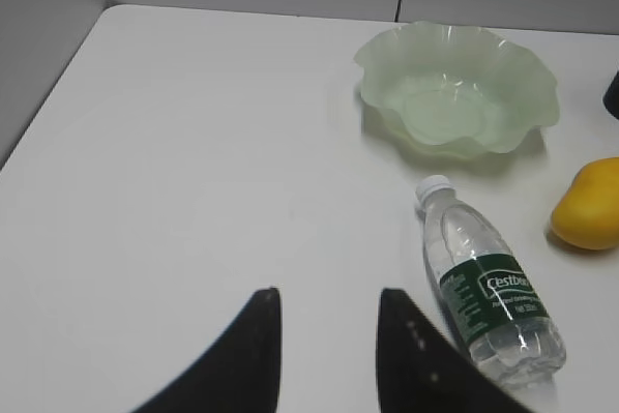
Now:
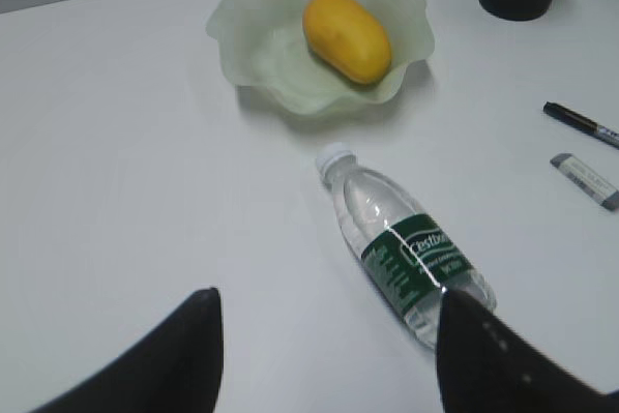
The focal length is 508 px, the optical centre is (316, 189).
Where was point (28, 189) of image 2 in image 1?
[170, 146]
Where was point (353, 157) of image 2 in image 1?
[452, 191]
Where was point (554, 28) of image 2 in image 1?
out of view
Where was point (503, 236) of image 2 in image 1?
[582, 307]
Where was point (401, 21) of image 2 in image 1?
[528, 94]
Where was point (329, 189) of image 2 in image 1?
[422, 218]
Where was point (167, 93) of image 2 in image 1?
[302, 103]
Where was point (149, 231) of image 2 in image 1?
[257, 205]
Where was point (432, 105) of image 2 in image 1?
[538, 174]
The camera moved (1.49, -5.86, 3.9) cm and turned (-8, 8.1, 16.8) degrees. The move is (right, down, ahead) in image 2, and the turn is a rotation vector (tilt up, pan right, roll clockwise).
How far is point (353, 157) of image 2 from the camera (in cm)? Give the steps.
Match in image 1: (452, 191)
Lens distortion: small
Corrected for the turn = (452, 191) rotated by (8, -8.1, -16.8) degrees = (364, 93)
Parallax in y = 93 - 157 = -64 px
Pixels from centre = 93 - 189 = -96 px
Depth = (focal length * move down - pixels from centre * move ahead) / parallax = (508 * (-5.86) - (-96) * 3.9) / (-64) = (-2976.88 - (-374.4)) / (-64) = -2602.48 / (-64) = 40.7 cm
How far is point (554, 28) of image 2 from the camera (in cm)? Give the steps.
Match in image 1: out of view, so can't triangulate
Depth by eye ≈ 53.2 cm
